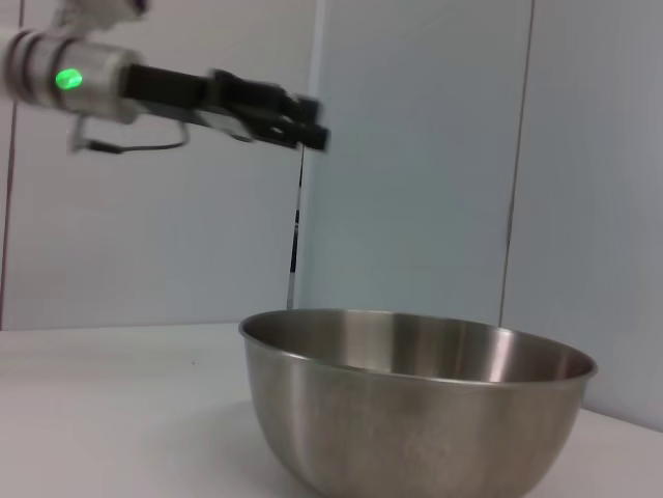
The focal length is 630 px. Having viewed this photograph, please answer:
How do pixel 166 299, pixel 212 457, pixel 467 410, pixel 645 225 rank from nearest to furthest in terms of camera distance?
pixel 467 410
pixel 212 457
pixel 645 225
pixel 166 299

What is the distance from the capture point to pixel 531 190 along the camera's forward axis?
695 millimetres

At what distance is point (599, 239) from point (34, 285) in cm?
63.4

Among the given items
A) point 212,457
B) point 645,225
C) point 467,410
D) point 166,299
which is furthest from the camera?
point 166,299

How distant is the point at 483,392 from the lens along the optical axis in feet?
1.01

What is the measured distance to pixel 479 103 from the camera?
0.75m

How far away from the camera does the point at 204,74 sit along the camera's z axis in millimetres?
854

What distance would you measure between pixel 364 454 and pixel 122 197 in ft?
1.92

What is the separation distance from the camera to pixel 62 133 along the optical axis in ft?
2.48

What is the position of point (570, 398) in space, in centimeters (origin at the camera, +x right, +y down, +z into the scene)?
(12.2, 7.8, 33.4)

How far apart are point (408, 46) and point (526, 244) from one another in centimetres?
31.9

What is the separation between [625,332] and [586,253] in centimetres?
8.6

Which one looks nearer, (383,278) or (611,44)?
(611,44)

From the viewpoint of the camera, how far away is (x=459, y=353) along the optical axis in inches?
19.59

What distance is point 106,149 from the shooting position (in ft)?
2.57

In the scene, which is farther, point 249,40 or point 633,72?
point 249,40

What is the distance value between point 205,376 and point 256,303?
30.0 centimetres

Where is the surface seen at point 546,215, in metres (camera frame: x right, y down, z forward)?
(0.224, -0.038, 0.680)

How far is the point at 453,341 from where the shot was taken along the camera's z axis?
1.647 feet

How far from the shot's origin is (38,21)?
73.2 centimetres

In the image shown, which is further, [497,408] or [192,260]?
[192,260]

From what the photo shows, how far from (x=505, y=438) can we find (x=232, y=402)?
0.30 metres

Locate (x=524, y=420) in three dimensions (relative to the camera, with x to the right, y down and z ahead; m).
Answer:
(0.094, 0.085, 0.318)
